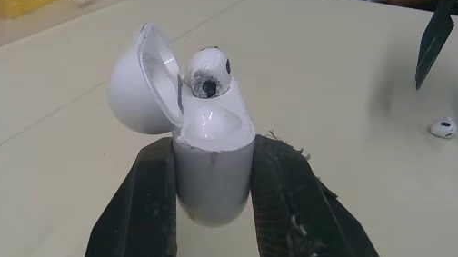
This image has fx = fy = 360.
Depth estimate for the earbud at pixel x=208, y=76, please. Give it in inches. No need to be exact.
4
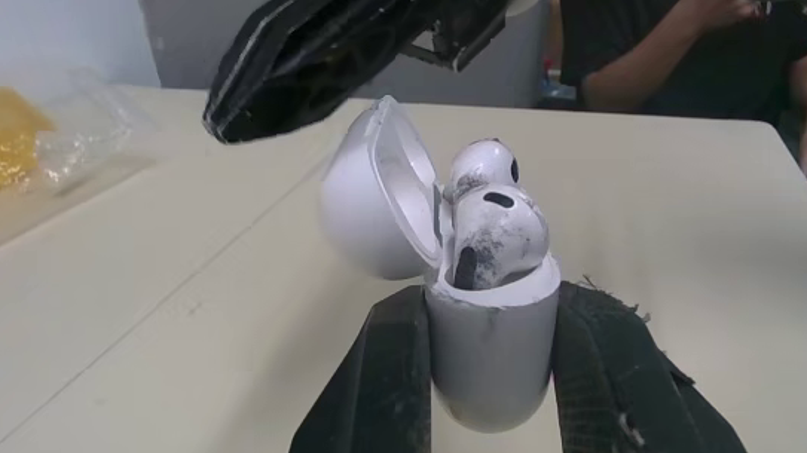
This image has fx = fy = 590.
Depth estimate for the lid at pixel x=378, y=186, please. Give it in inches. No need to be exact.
3
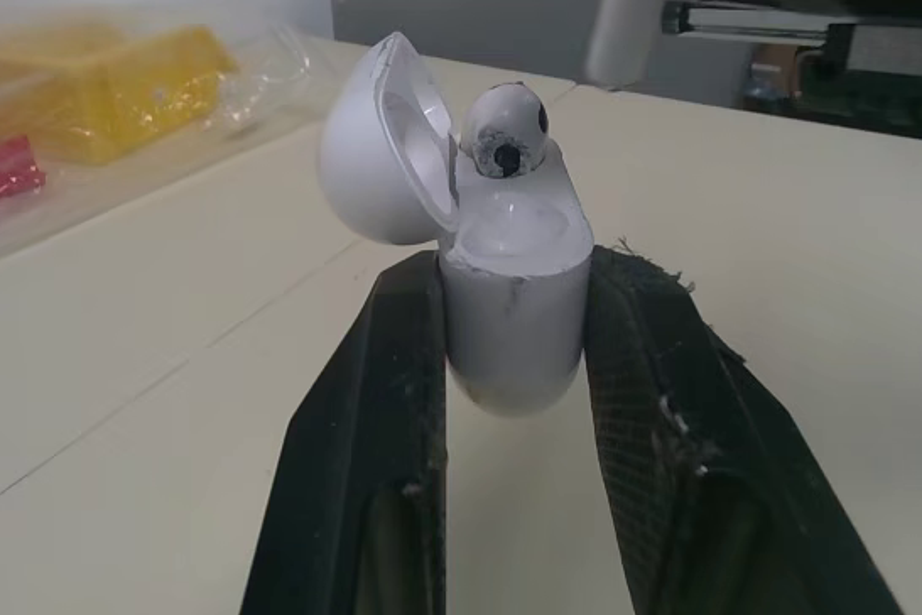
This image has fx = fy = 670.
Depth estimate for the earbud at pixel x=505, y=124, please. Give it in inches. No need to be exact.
4
